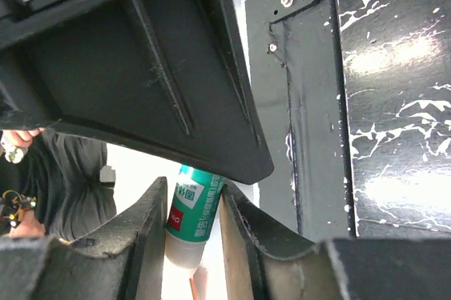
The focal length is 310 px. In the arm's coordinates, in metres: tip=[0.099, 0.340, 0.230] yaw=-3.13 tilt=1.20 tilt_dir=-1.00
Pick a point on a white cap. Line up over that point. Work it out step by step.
White cap: pixel (183, 254)
Spot straight below the gripper: (392, 168)
Error right in the picture ≈ 0.013 m, ignoring height (the point only appears left of the landing spot because of the viewpoint)
Error up in the picture ≈ -0.027 m
Picture right, in the arm's axes = (cos(yaw), sin(yaw)) = (cos(-3.13), sin(-3.13)) = (-1.000, -0.012)
Picture up, in the arm's axes = (-sin(yaw), cos(yaw)) = (0.012, -1.000)
Move = error right × picture right + error up × picture up = 0.013 × (-1.000, -0.012) + (-0.027) × (0.012, -1.000) = (-0.013, 0.027) m
Target = tip + move = (0.099, 0.340) + (-0.013, 0.027) = (0.086, 0.367) m
Distance to move = √((-0.013)² + 0.027²) = 0.030 m
Lined up already (within 0.02 m)? 0.030 ≥ 0.02, so no
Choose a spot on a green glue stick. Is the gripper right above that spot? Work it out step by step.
Green glue stick: pixel (197, 194)
Spot straight below the gripper: (392, 168)
Error right in the picture ≈ 0.023 m, ignoring height (the point only appears left of the landing spot because of the viewpoint)
Error up in the picture ≈ -0.001 m
Picture right, in the arm's axes = (cos(yaw), sin(yaw)) = (cos(-3.13), sin(-3.13)) = (-1.000, -0.012)
Picture up, in the arm's axes = (-sin(yaw), cos(yaw)) = (0.012, -1.000)
Move = error right × picture right + error up × picture up = 0.023 × (-1.000, -0.012) + (-0.001) × (0.012, -1.000) = (-0.023, 0.001) m
Target = tip + move = (0.099, 0.340) + (-0.023, 0.001) = (0.076, 0.341) m
Distance to move = √((-0.023)² + 0.001²) = 0.023 m
Lined up (within 0.02 m)? 0.023 ≥ 0.02, so no
